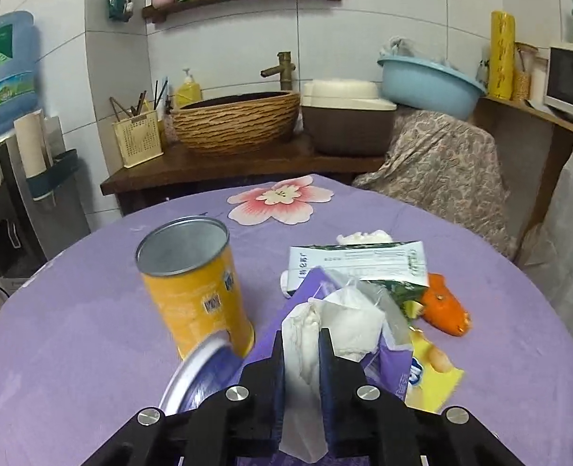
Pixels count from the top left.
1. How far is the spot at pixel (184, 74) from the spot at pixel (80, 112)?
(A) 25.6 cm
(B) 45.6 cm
B
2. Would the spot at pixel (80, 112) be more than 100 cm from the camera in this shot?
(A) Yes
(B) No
B
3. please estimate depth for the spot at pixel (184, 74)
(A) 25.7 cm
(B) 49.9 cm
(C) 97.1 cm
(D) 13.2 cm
C
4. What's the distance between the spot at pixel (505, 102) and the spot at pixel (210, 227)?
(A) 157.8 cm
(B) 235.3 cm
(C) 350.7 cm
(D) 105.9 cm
D
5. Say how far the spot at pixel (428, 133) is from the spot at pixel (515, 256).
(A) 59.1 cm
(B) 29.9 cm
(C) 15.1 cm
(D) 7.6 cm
A
